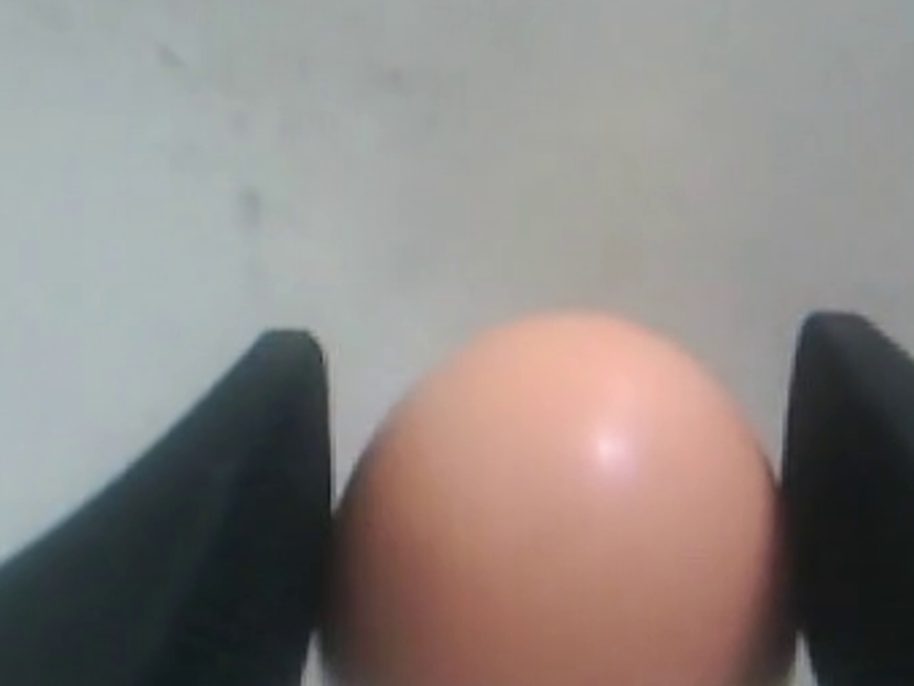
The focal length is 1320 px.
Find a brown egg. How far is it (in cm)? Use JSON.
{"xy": [560, 644], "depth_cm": 9.9}
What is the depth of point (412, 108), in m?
0.141
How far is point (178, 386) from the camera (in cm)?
15.8
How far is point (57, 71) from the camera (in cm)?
14.3
